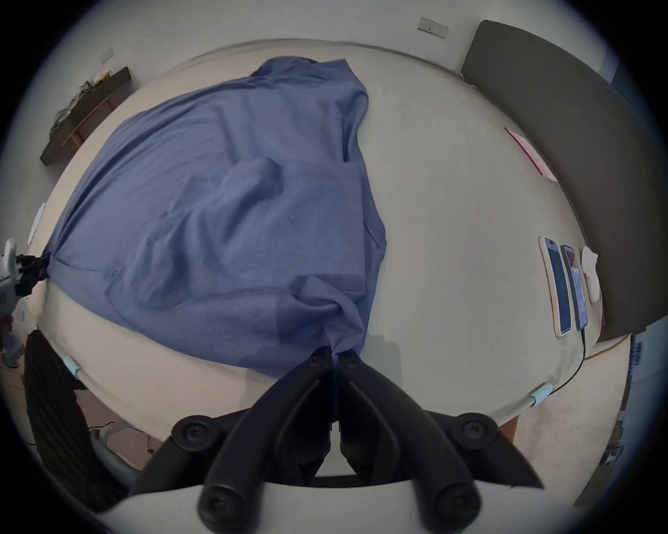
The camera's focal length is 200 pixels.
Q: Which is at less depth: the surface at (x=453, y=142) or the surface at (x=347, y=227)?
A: the surface at (x=347, y=227)
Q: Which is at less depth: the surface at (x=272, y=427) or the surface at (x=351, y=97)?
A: the surface at (x=272, y=427)
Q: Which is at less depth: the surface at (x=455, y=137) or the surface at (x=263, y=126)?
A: the surface at (x=263, y=126)
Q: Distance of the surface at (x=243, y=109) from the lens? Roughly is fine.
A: around 22 cm
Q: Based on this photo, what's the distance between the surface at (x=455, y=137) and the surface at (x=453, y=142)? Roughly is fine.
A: around 3 cm
